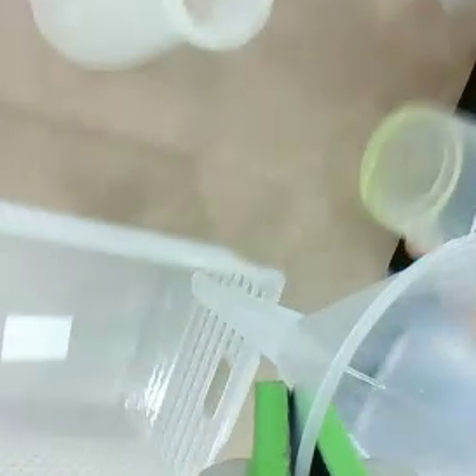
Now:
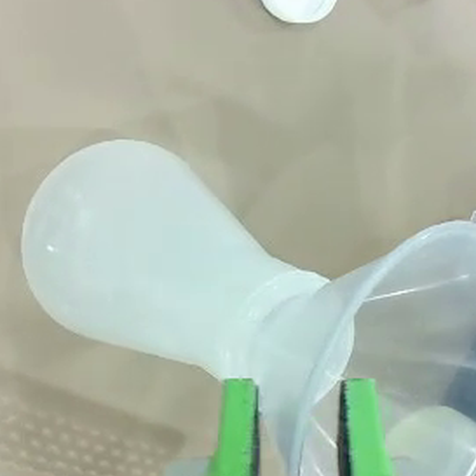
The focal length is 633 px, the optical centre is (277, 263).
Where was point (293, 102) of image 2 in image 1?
out of view
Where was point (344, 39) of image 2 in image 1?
out of view
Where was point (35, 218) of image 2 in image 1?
out of view
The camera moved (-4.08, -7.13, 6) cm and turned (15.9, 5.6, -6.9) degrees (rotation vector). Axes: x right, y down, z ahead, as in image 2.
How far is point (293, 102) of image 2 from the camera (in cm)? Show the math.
Match in image 1: out of view, so can't triangulate
Depth ≈ 37.2 cm
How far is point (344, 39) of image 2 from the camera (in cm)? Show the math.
Match in image 1: out of view, so can't triangulate
Depth ≈ 38.1 cm
